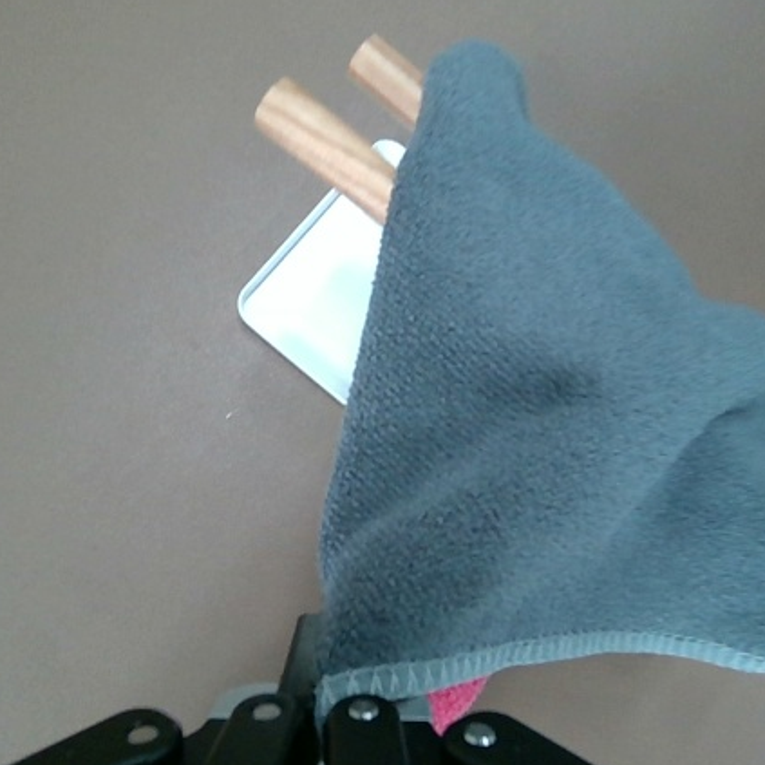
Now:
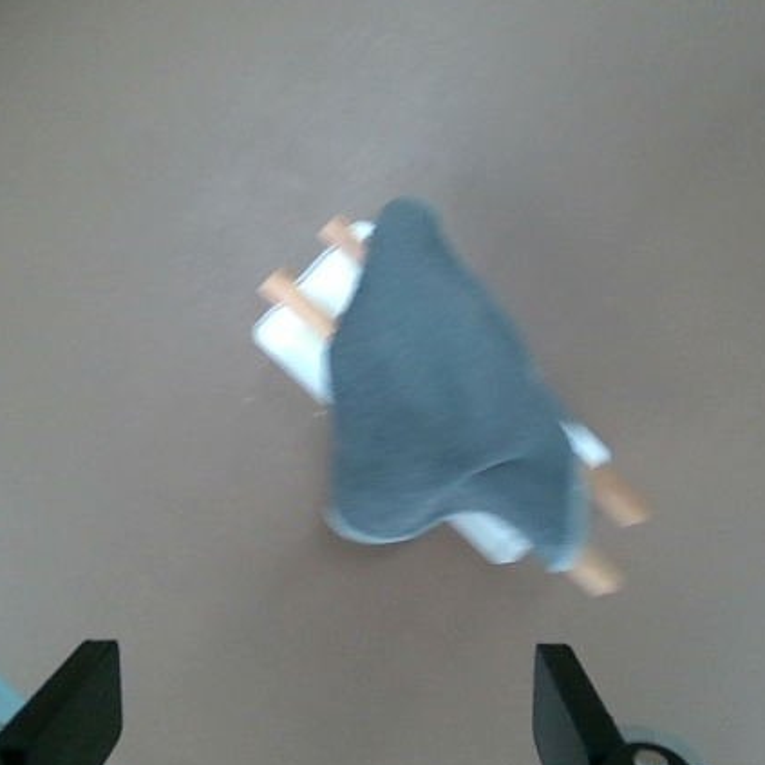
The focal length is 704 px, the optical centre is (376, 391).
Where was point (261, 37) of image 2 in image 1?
out of view
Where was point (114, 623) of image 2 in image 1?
out of view
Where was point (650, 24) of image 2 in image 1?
out of view
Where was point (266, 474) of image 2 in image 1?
[266, 537]
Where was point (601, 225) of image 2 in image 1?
[727, 134]
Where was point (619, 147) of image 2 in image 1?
[735, 31]
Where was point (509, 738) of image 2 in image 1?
out of view
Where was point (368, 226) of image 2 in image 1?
[399, 145]
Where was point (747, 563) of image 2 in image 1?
out of view
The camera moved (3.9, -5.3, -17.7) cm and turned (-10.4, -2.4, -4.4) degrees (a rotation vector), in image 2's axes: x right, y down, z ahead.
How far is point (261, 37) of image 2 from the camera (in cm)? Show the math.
Match in image 1: out of view, so can't triangulate
Estimated depth ≈ 44.7 cm
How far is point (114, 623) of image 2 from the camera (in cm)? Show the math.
Match in image 1: out of view, so can't triangulate
Estimated depth ≈ 48.0 cm
